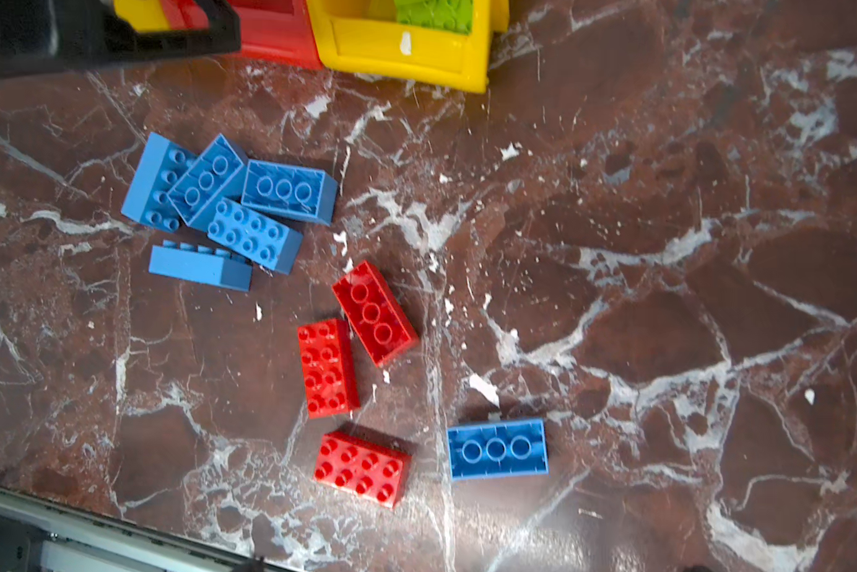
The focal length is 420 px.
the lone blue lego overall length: 6.5 centimeters
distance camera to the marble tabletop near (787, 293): 26.2 centimeters
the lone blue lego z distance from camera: 27.8 centimeters
